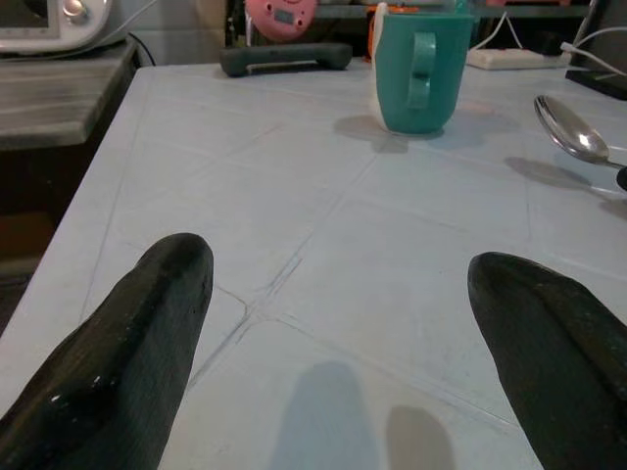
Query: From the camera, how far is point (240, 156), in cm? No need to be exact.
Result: I'd estimate 32 cm.
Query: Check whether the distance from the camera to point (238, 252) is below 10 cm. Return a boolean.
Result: False
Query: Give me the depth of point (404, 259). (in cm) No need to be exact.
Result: Point (404, 259) sits about 20 cm away.
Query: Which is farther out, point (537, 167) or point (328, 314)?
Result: That would be point (537, 167).
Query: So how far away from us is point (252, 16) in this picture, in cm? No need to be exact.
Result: Looks like 61 cm.
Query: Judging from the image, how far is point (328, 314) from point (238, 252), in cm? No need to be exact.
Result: My estimate is 6 cm.
